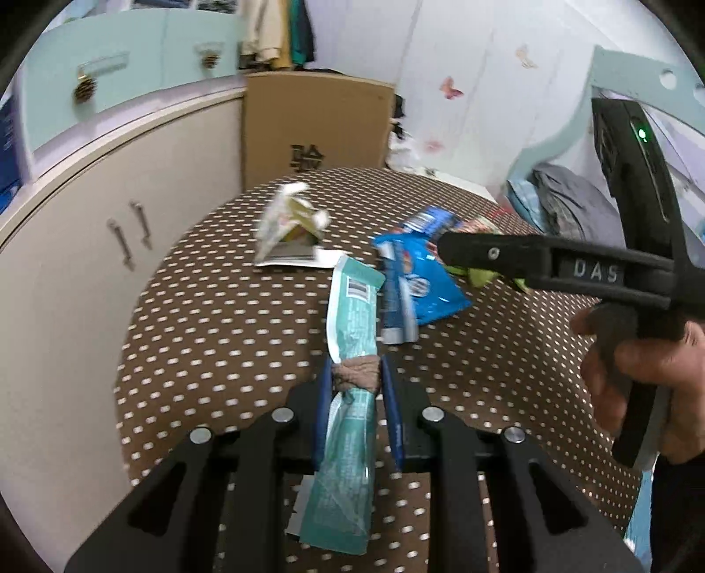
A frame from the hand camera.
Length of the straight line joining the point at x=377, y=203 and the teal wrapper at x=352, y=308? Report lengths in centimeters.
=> approx. 20.8 cm
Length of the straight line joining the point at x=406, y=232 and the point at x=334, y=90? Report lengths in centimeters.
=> approx. 60.7 cm
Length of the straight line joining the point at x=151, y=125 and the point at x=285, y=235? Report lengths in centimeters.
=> approx. 47.6 cm
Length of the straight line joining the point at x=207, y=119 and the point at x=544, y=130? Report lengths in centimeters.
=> approx. 163.1 cm
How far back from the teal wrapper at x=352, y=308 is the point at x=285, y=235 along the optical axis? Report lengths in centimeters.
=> approx. 5.8 cm
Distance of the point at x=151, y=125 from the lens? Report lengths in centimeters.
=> approx. 34.1 cm
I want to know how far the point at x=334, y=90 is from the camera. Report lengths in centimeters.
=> approx. 58.7 cm
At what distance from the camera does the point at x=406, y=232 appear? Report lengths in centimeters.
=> approx. 25.5 cm
